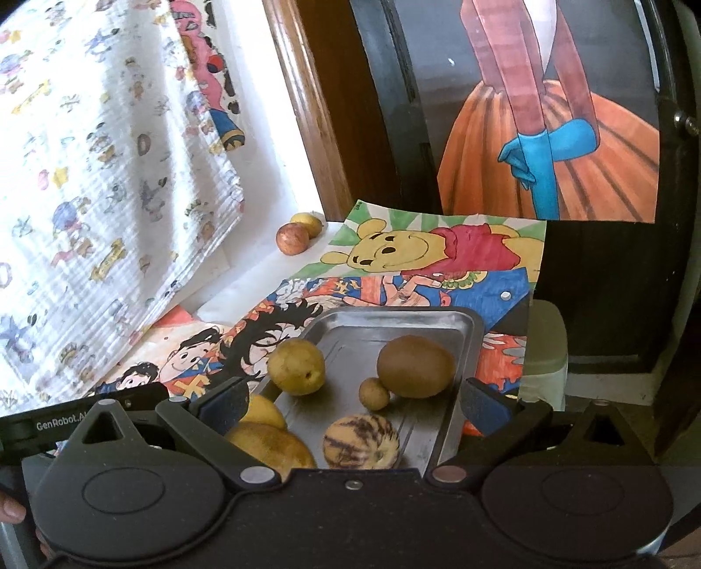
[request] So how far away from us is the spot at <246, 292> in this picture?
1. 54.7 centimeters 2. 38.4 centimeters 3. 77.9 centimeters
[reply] 1
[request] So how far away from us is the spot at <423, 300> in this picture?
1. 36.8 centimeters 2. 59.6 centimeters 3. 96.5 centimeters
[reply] 1
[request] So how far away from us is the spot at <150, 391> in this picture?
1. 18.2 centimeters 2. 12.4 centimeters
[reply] 1
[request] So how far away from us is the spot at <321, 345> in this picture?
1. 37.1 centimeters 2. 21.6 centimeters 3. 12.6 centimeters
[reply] 1
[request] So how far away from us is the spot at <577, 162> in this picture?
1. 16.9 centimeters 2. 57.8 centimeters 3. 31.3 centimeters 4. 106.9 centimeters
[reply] 2
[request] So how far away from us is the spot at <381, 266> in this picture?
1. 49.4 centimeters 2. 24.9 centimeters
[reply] 1
